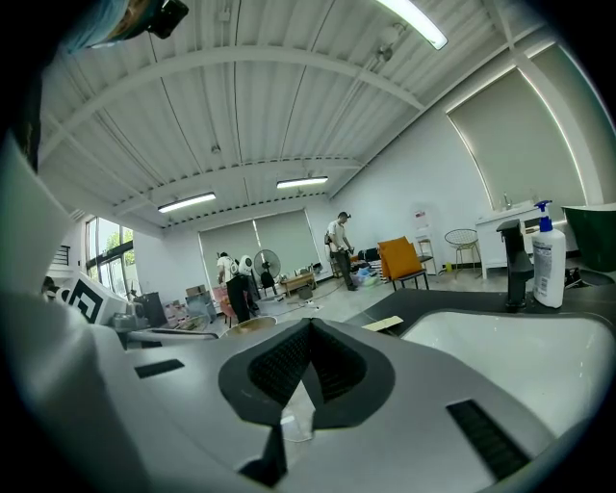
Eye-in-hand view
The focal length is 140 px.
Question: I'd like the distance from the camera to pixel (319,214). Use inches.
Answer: Close to 198.7 in.

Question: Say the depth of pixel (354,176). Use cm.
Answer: 387.3 cm from the camera.

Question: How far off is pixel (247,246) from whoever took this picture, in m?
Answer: It's roughly 4.325 m from the lens.

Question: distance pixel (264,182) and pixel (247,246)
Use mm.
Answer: It comes to 2032 mm.

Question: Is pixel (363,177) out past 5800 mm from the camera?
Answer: No.

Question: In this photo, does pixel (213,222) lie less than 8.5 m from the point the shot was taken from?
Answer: Yes.

